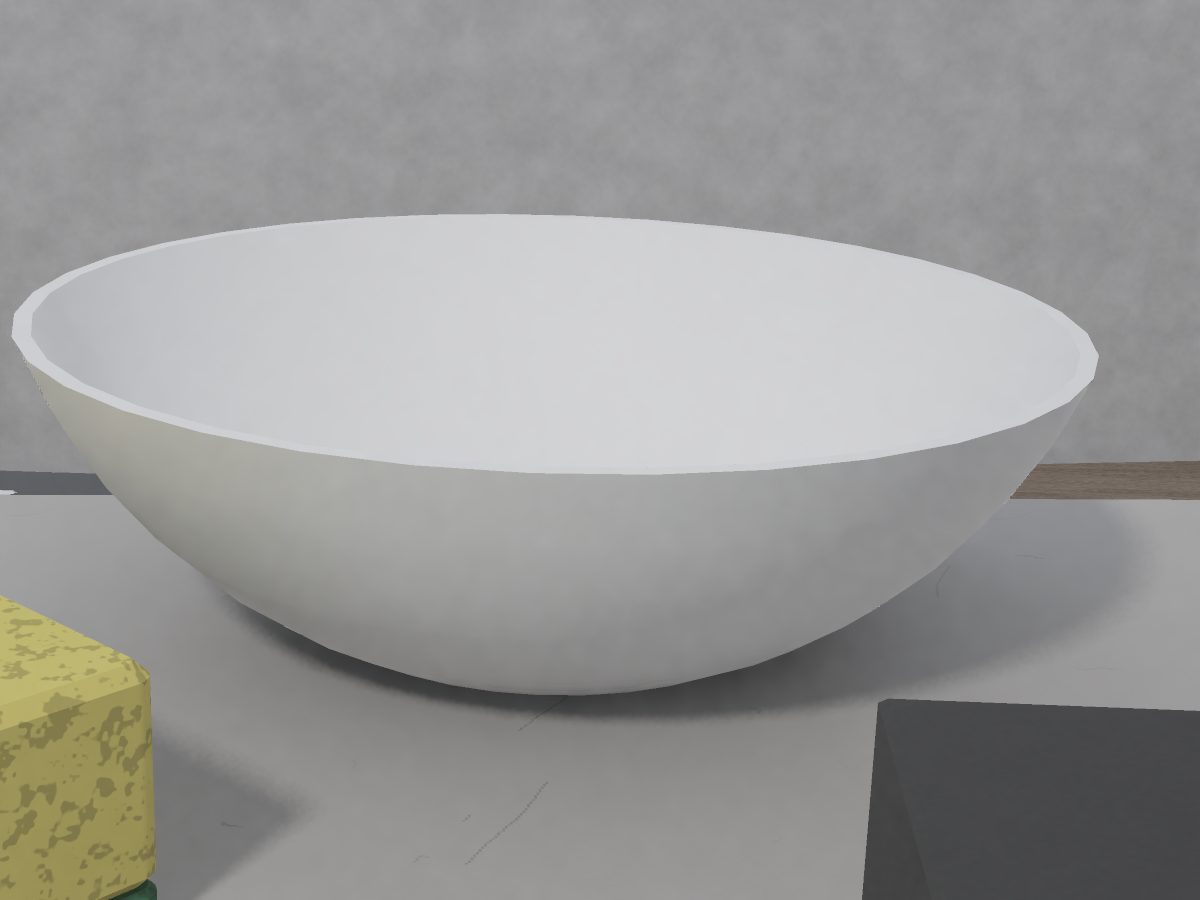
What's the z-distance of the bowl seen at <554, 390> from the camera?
roughly 433 millimetres

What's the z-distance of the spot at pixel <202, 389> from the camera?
roughly 394 millimetres

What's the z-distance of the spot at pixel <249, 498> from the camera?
roughly 287 millimetres

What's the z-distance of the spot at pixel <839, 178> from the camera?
roughly 2787 millimetres

